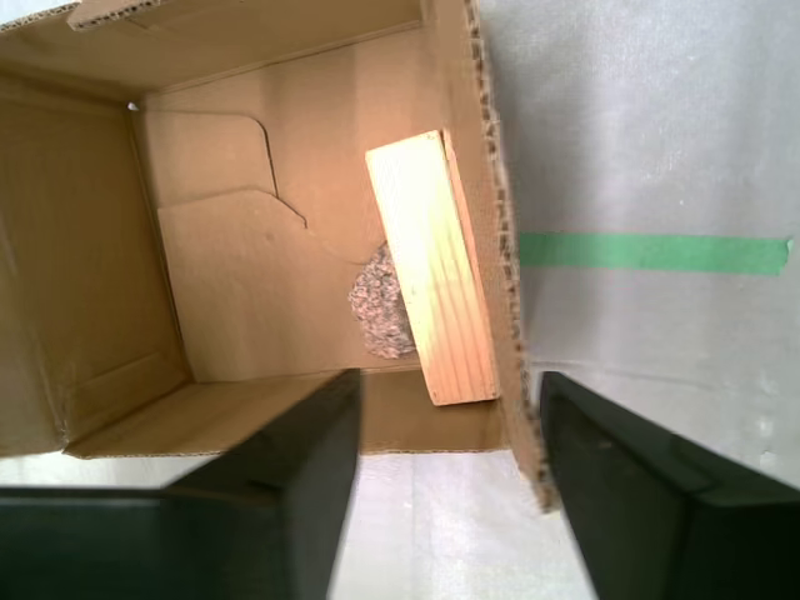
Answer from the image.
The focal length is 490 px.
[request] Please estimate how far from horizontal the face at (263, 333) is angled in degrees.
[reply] Approx. 3 degrees
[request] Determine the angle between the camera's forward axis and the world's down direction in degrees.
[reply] Approx. 18 degrees
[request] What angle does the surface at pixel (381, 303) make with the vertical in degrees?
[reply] Approx. 81 degrees
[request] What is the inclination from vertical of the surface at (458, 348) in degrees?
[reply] Approx. 85 degrees
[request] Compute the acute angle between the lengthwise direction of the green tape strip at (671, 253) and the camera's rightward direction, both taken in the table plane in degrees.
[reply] Approx. 0 degrees
